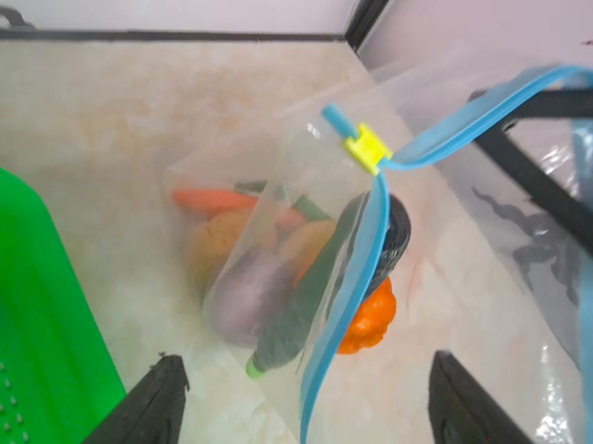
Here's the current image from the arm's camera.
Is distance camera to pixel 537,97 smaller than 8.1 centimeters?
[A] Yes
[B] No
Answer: [B]
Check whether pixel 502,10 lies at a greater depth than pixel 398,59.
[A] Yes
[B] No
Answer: [B]
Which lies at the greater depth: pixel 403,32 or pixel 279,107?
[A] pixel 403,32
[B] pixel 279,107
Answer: [A]
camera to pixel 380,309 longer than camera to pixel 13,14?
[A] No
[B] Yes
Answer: [A]
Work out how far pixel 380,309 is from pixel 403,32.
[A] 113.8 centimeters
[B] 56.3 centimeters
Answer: [B]
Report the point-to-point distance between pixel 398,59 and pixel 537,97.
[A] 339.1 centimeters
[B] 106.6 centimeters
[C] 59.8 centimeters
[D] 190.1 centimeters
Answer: [C]
